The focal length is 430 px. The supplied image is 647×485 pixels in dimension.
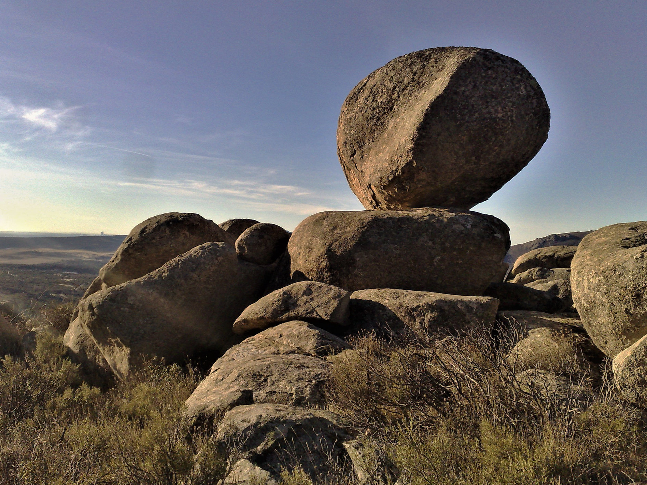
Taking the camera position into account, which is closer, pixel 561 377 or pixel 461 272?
pixel 561 377

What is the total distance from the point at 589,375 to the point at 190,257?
6325 millimetres

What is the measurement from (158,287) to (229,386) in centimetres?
335

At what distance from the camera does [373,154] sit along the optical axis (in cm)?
922

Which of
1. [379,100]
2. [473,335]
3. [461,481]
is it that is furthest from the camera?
[379,100]

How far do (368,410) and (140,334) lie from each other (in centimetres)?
461

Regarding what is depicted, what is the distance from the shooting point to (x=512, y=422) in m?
3.21

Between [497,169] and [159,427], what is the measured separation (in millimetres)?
7125

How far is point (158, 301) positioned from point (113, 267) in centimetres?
275

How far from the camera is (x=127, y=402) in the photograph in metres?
5.12

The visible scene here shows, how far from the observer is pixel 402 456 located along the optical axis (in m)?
2.87

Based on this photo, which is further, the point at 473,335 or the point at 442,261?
the point at 442,261

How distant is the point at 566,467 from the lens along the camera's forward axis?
9.02ft

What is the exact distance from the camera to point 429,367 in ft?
13.1

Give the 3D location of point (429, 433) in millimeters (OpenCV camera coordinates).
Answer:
(816, 1475, 3294)

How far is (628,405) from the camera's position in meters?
3.41

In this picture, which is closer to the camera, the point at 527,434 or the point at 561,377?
the point at 527,434

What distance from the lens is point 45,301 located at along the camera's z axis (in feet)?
45.5

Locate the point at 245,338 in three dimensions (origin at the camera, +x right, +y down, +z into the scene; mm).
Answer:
(-1276, 1587, 7095)

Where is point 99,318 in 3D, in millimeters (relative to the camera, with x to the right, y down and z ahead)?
(-3653, 1244, 7074)

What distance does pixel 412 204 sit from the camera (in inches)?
341

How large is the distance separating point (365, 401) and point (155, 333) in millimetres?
4459

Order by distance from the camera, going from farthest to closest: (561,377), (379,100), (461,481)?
(379,100) → (561,377) → (461,481)
